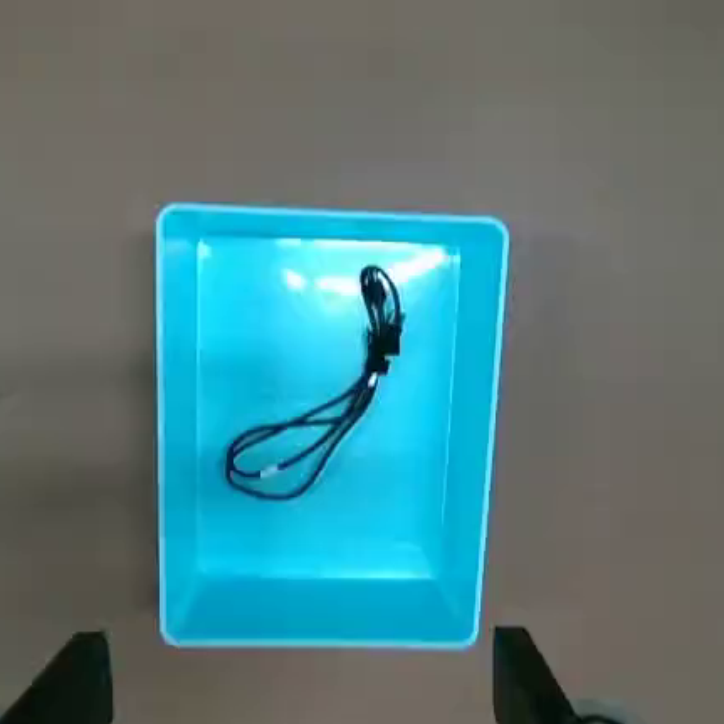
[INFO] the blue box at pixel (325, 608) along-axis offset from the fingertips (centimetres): 37.0
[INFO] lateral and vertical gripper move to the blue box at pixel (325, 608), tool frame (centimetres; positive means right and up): (-0.8, -15.8)
